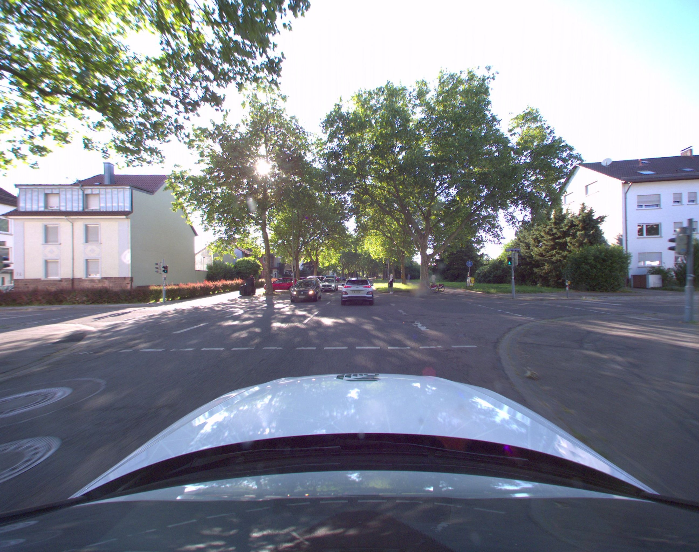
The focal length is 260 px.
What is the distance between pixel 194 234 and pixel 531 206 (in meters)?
36.1

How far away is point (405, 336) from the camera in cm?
679

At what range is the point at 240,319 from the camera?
1001cm

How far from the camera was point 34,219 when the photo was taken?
2228 centimetres

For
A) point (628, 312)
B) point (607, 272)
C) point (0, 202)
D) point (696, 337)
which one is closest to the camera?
point (696, 337)

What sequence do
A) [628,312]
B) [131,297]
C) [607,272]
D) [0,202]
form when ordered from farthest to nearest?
1. [0,202]
2. [607,272]
3. [131,297]
4. [628,312]

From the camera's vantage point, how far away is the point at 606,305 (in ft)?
43.8

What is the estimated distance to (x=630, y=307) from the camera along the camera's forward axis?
41.0ft

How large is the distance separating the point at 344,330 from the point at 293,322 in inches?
89.4

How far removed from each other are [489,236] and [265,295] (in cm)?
2215

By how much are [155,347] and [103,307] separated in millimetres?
17011

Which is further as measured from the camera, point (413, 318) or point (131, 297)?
point (131, 297)

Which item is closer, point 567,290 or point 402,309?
point 402,309

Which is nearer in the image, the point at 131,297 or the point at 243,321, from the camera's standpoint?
the point at 243,321

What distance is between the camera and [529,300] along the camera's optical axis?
1725 cm

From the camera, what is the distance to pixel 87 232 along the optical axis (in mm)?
23029

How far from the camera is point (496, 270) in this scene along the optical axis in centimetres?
4151

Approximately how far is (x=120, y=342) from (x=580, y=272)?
96.1ft

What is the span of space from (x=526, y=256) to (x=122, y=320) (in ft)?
122

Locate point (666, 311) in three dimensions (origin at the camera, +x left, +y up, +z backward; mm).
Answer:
(-13352, -1583, -11187)

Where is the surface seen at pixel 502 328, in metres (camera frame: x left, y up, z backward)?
(-4.40, -1.58, -7.79)

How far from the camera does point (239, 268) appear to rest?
39364 millimetres

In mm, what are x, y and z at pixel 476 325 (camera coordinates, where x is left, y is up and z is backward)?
(-3855, -1581, -8277)
